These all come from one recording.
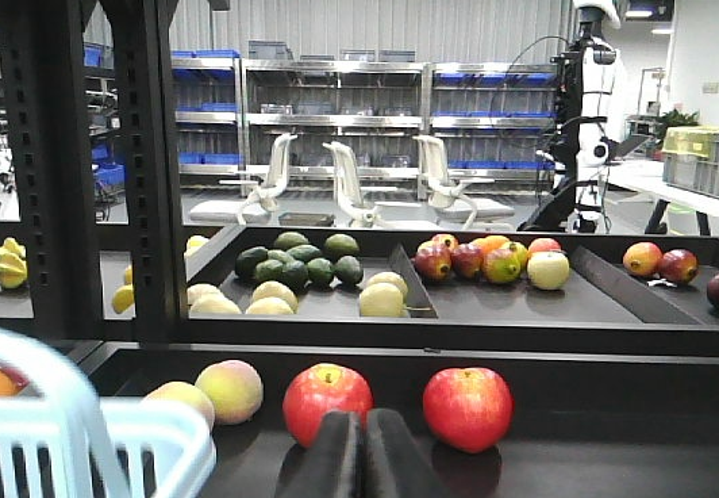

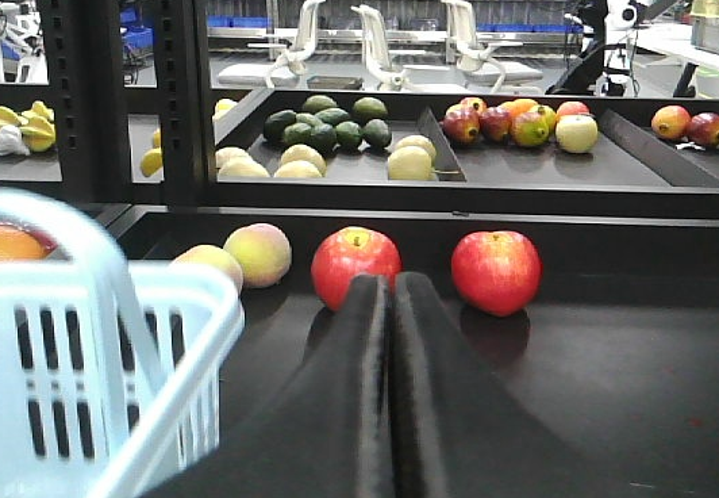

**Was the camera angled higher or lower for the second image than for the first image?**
lower

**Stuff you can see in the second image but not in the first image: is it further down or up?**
down

